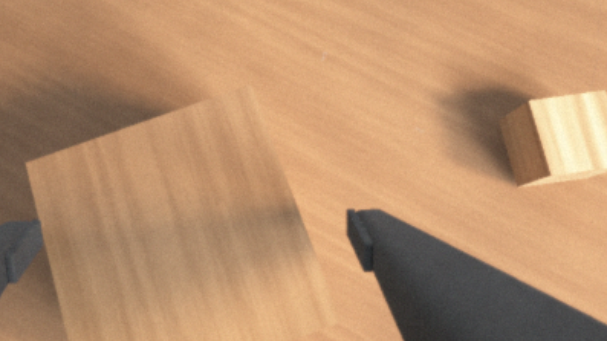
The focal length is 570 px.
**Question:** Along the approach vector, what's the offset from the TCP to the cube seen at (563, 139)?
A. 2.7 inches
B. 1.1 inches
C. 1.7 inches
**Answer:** C

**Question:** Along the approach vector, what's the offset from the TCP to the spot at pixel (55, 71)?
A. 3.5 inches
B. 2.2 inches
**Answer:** A

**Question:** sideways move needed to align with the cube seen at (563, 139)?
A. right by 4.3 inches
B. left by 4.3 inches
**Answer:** A

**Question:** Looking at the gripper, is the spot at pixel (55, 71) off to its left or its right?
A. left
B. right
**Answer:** A

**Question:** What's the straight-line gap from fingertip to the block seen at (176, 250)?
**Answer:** 0.3 inches

